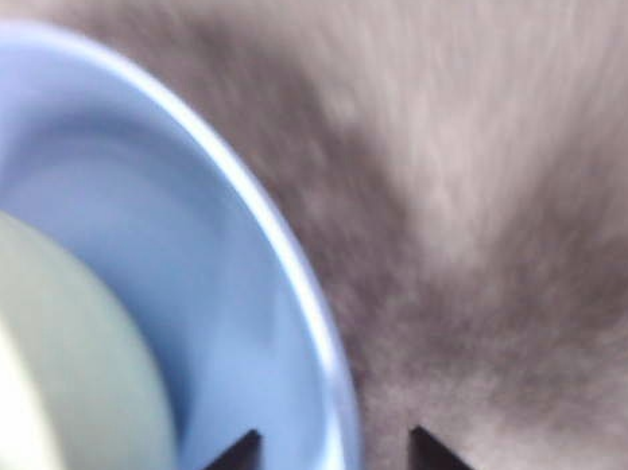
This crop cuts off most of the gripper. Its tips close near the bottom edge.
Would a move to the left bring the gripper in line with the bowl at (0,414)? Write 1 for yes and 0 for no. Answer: 1
